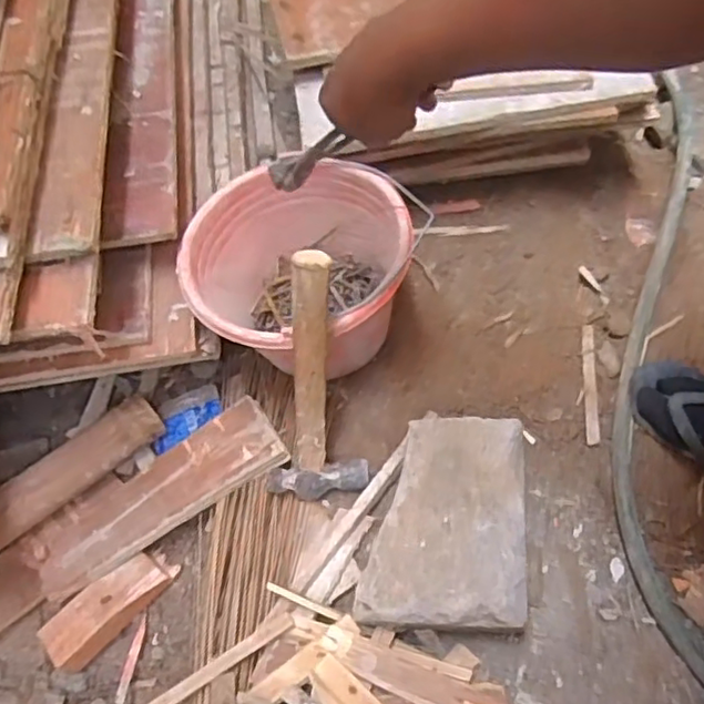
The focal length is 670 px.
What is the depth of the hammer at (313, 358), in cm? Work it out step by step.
Edges: (340, 262), (317, 500)
Real size parallel to the image plane ≈ 24.7 cm
Size in the image = √((340 − 317)² + (500 − 262)²) = 239 px
Distance = focal length × real size ÷ size in the image = 670 × 24.7 ÷ 239 = 69.2 cm
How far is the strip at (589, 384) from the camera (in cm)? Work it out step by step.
Edges: (586, 324), (592, 446)
Real size parallel to the image plane ≈ 15.3 cm
Size in the image = √((592 − 586)² + (446 − 324)²) = 122 px
Distance = focal length × real size ÷ size in the image = 670 × 15.3 ÷ 122 = 84.0 cm
